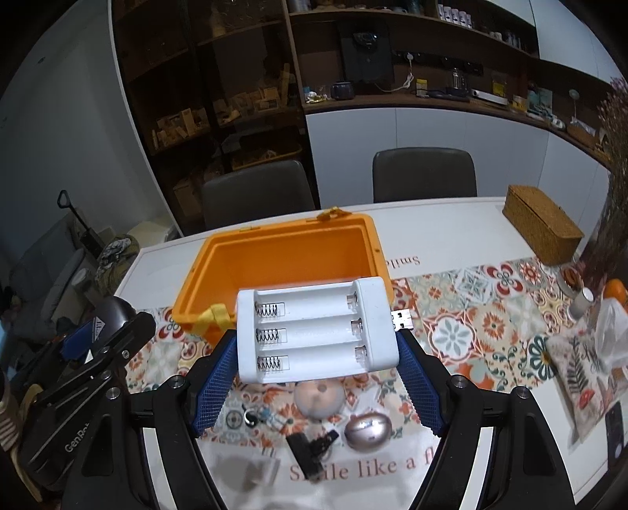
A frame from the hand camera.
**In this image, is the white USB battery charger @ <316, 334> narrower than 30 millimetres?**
No

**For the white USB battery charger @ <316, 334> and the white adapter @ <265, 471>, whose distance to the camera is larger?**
That would be the white adapter.

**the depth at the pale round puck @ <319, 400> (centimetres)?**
Its depth is about 29.7 centimetres.

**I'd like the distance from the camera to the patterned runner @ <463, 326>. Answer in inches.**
Somewhere near 14.5 inches.

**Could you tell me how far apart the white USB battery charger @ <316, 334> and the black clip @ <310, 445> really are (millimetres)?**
Around 245 millimetres, point to point.

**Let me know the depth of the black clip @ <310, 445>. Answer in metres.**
Estimated at 0.256 metres.

